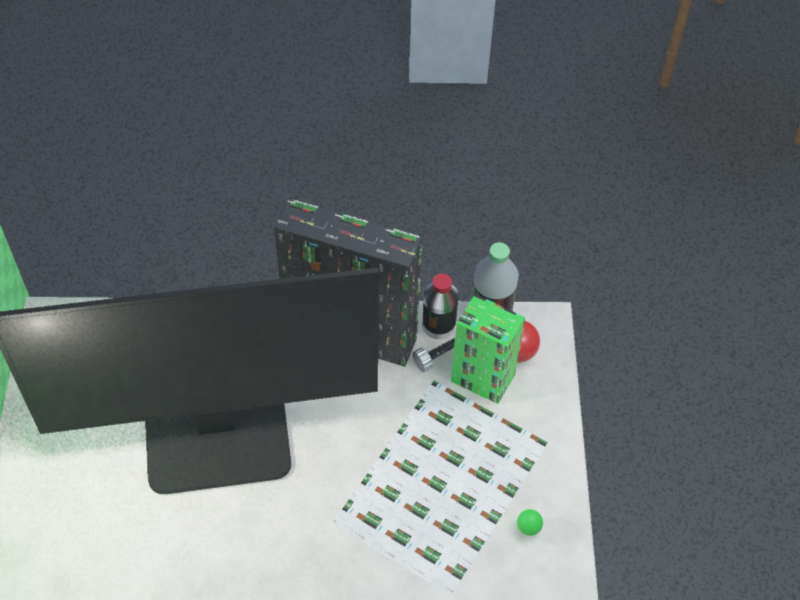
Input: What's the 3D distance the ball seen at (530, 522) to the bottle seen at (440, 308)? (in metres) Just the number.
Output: 0.37
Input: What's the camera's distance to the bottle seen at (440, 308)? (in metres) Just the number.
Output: 1.98
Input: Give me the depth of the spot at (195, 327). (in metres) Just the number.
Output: 1.67
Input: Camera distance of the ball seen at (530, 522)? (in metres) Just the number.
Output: 1.83
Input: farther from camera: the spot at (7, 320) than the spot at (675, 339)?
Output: no
